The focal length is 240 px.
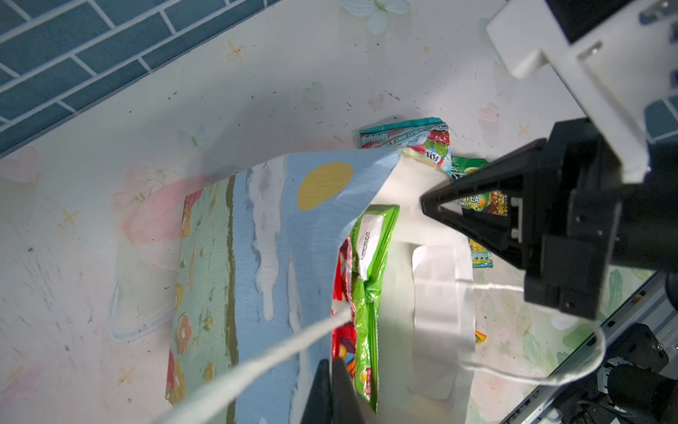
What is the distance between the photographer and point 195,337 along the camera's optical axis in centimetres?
19.1

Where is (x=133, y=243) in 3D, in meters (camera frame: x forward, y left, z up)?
(0.332, 0.276, -0.021)

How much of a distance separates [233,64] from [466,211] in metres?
0.387

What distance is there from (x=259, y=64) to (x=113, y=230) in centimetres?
30.9

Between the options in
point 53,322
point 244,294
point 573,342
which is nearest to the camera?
point 244,294

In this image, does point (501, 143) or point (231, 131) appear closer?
point (231, 131)

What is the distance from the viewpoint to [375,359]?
0.623 ft

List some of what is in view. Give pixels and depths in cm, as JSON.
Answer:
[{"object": "green packet", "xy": [368, 294], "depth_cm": 18.7}]

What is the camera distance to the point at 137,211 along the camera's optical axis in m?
0.336

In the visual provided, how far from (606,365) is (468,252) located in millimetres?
358

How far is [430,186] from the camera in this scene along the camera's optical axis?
183 mm

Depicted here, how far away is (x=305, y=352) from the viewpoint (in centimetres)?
10.9

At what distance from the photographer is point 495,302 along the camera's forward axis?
1.211 ft

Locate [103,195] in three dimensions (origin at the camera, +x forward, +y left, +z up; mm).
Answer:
(334, 320, 42)

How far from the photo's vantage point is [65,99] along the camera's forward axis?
1.115 ft

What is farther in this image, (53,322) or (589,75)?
(53,322)

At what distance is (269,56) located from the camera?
371mm

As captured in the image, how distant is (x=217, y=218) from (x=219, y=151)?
7.58 inches
